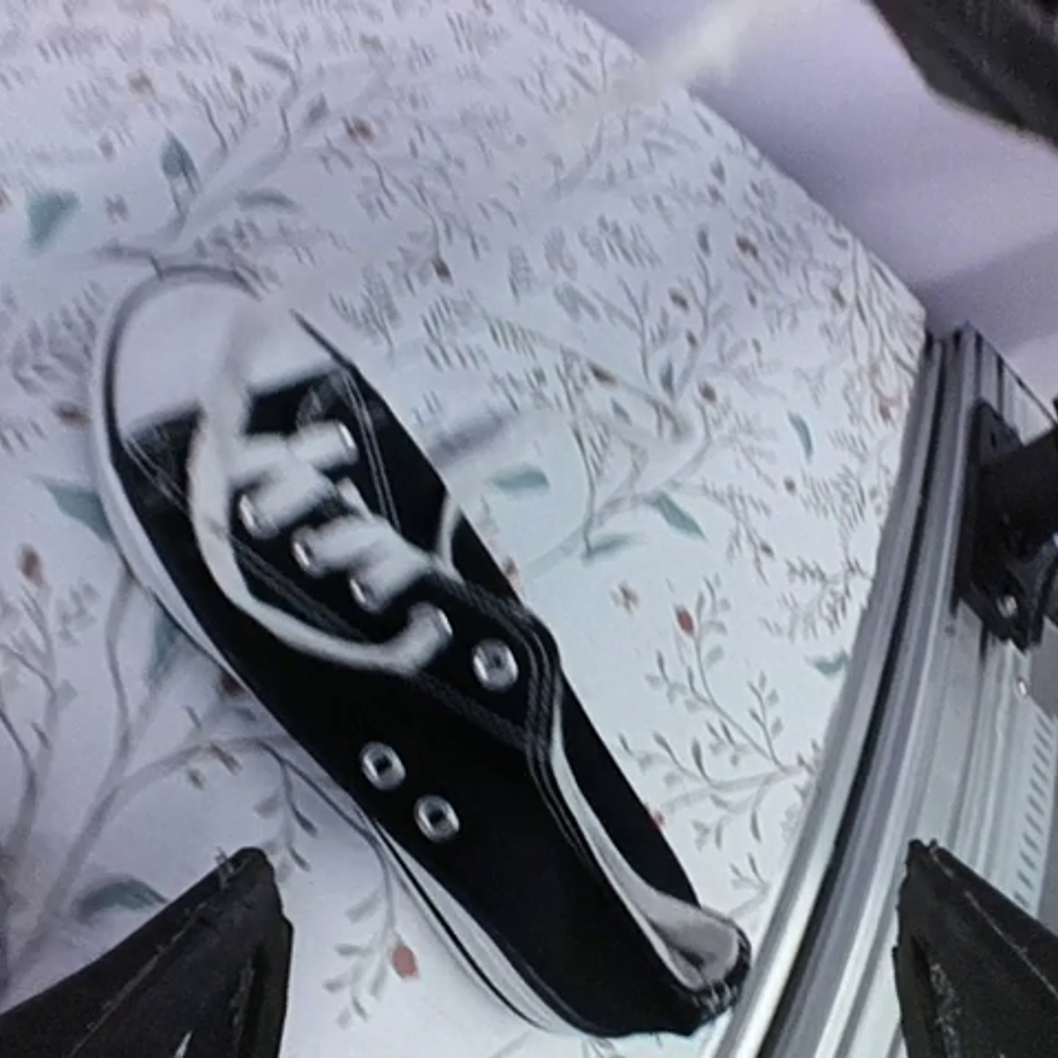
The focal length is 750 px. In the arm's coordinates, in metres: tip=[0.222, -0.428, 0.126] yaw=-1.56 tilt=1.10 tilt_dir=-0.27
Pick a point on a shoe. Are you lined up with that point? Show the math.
Shoe: at (289, 523)
Where the gripper would land if it went straight down: (390, 916)
Error right in the image: about -0.046 m
Error up in the image: about 0.084 m
Image right, in the arm's axes = (cos(yaw), sin(yaw)) = (cos(-1.56), sin(-1.56)) = (0.011, -1.000)
Image up, in the arm's axes = (-sin(yaw), cos(yaw)) = (1.000, 0.011)
Move = error right * image right + error up * image up = -0.046 * (0.011, -1.000) + 0.084 * (1.000, 0.011) = (0.083, 0.047) m
Target = tip + move = (0.222, -0.428) + (0.083, 0.047) = (0.305, -0.381) m
Distance to move = sqrt(0.083^2 + 0.047^2) = 0.095 m
Lined up (within 0.02 m)? 0.095 >= 0.02, so no
